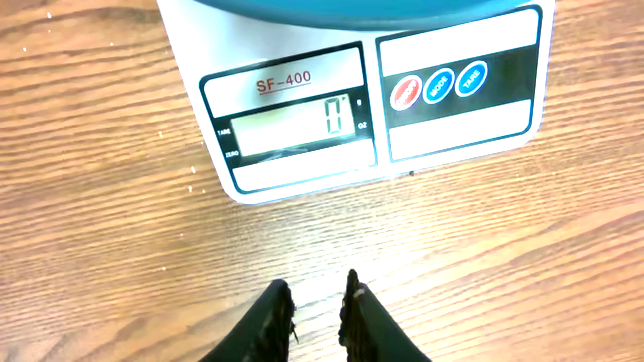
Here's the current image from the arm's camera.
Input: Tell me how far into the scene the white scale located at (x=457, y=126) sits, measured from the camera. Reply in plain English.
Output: Roughly 14.9 cm.
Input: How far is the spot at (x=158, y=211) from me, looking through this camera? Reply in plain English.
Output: Approximately 17.2 cm.
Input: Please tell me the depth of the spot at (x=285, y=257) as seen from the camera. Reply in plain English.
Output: The camera is 18.5 cm from the spot at (x=285, y=257).
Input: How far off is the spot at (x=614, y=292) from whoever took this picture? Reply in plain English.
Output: That's 20.6 cm.
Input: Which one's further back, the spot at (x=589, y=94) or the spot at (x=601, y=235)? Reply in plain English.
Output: The more distant is the spot at (x=601, y=235).
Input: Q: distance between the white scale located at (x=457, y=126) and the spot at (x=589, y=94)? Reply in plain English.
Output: They're about 7.7 cm apart.
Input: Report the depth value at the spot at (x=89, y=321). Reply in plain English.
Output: That's 19.2 cm.
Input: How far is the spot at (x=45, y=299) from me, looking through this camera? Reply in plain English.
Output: About 18.5 cm.
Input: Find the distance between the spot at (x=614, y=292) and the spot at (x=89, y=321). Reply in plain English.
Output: Roughly 32.5 cm in a straight line.
